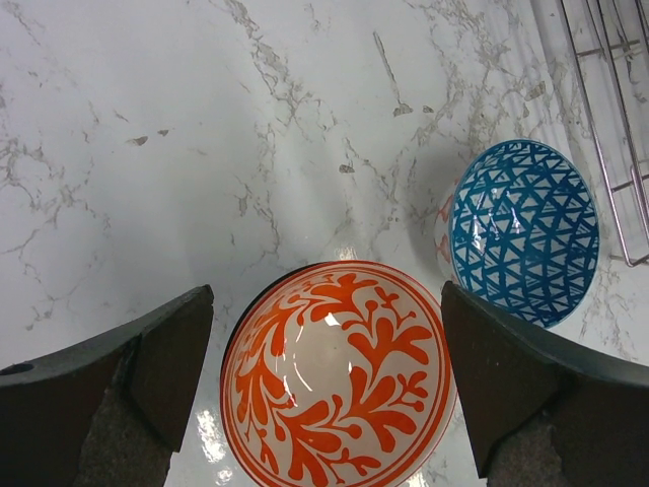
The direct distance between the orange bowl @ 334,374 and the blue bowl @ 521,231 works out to 6.8 inches.
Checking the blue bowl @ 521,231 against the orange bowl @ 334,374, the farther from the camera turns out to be the blue bowl.
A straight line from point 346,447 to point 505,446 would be 5.2 inches long.
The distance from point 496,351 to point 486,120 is 9.9 inches.
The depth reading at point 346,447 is 8.2 inches.
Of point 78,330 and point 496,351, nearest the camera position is point 496,351.
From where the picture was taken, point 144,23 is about 9.0 inches away.
